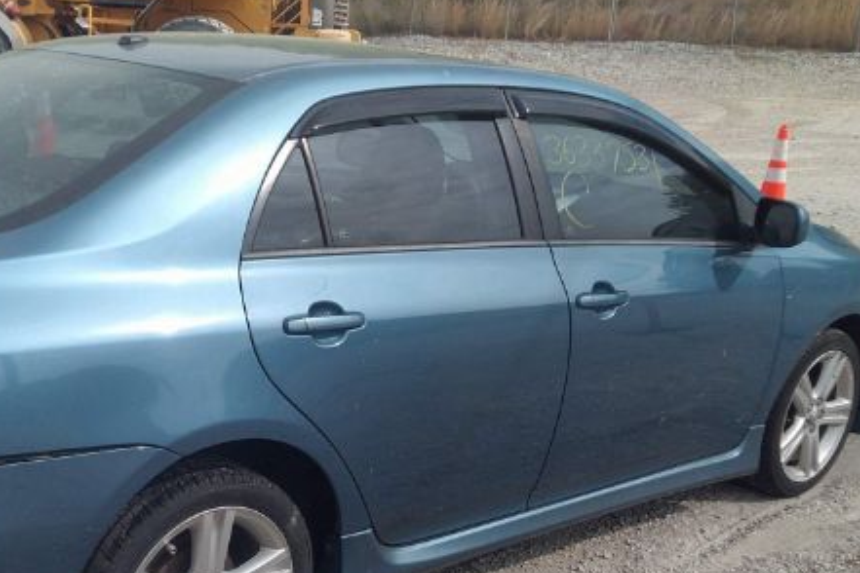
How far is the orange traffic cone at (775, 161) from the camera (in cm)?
578.9
